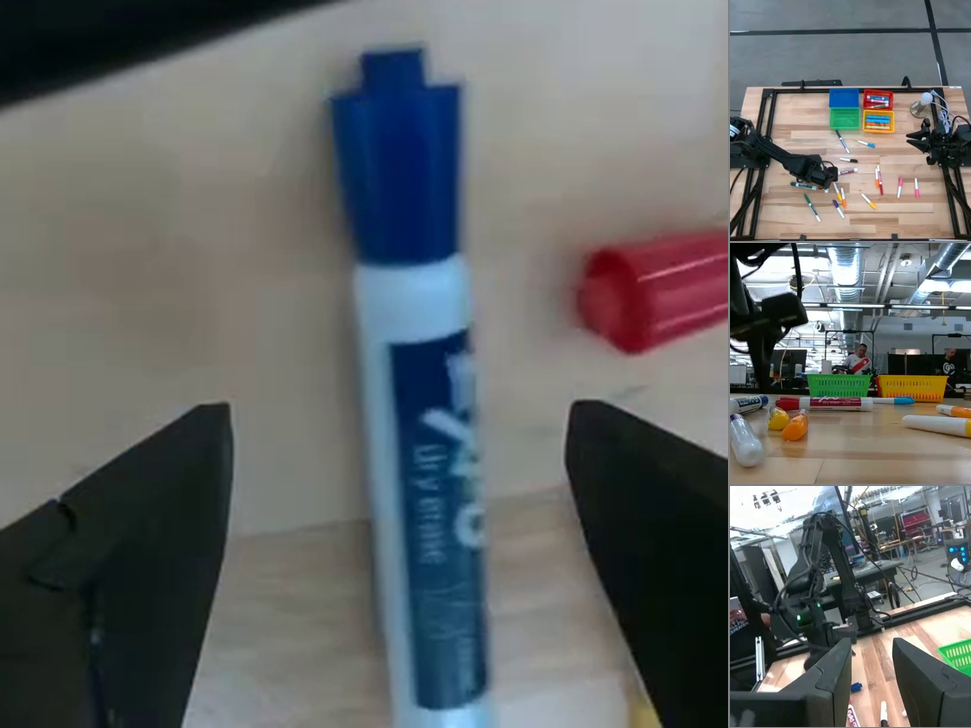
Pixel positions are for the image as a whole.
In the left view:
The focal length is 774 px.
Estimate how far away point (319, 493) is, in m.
0.127
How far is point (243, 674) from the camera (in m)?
0.133
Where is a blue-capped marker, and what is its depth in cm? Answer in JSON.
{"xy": [410, 464], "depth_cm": 11.2}
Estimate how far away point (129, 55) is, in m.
0.101
